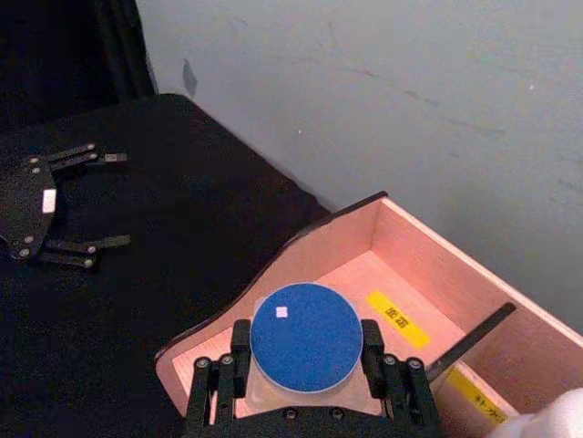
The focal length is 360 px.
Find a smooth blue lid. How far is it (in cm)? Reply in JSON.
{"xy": [305, 337], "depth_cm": 14.5}
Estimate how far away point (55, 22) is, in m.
0.722
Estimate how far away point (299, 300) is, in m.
0.153
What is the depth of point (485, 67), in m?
0.242
